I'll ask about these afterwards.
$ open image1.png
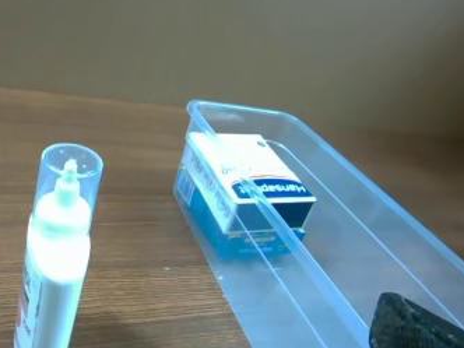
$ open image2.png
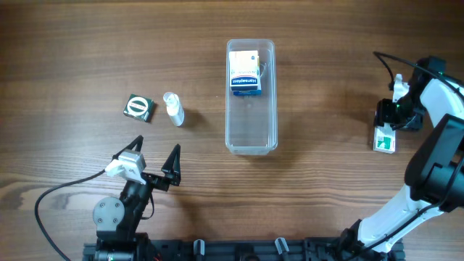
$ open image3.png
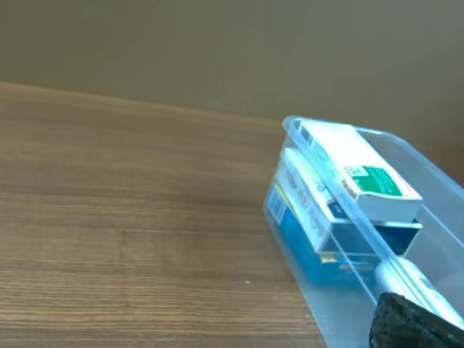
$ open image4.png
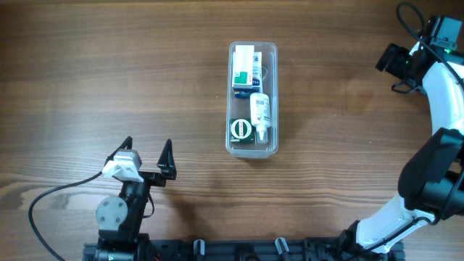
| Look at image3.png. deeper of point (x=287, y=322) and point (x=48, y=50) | Point (x=48, y=50) |
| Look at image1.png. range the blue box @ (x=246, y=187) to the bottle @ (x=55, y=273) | 0.164 m |
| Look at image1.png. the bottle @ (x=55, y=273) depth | 0.205 m |
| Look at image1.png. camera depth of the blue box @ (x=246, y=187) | 0.336 m |
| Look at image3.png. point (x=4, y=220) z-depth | 0.342 m |
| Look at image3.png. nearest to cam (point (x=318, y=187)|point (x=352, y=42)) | Point (x=318, y=187) |
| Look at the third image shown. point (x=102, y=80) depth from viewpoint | 0.583 m |
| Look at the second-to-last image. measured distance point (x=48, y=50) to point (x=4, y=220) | 0.281 m |
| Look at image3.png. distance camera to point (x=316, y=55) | 0.653 m |
